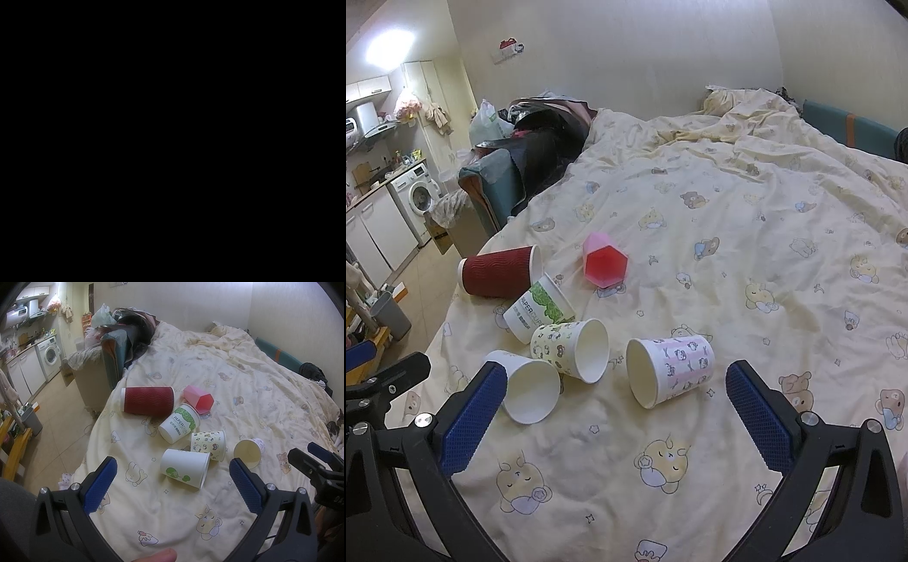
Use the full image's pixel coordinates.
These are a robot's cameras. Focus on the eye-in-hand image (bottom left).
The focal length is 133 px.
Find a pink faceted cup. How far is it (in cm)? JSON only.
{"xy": [200, 399], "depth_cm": 36.4}
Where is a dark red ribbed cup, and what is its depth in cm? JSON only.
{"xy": [147, 400], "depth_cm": 30.2}
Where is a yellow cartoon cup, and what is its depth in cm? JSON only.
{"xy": [208, 442], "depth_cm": 25.4}
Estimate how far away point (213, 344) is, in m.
1.024
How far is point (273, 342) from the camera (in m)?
0.988
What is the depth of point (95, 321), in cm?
74.4
